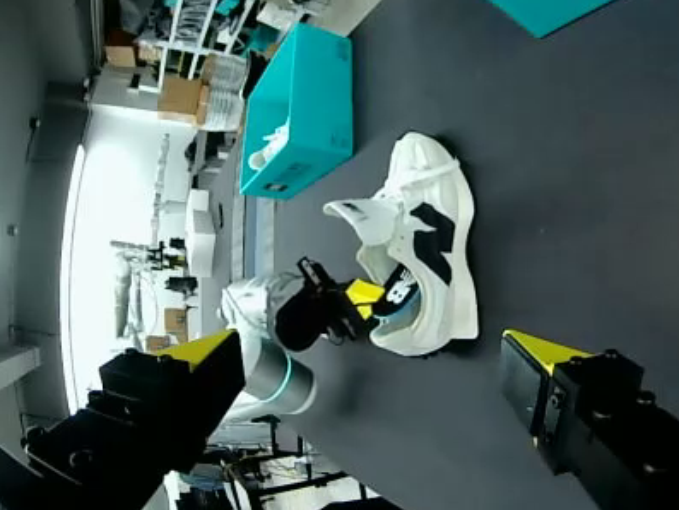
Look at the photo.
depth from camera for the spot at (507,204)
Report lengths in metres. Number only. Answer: 0.37
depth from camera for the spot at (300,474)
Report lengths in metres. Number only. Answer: 1.99
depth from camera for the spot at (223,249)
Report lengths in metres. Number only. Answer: 1.86
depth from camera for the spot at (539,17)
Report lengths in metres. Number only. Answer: 0.28
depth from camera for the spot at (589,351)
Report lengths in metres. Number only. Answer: 0.28
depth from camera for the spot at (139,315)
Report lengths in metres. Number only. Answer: 2.35
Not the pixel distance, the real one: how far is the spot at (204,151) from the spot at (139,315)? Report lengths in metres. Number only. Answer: 1.98
